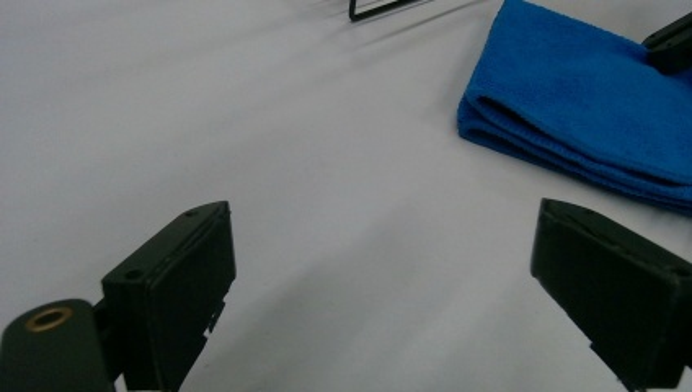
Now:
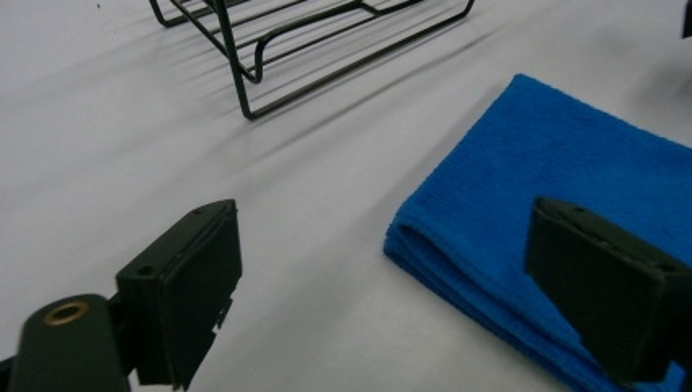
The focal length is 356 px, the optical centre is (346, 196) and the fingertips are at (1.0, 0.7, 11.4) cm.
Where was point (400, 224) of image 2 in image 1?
[476, 97]
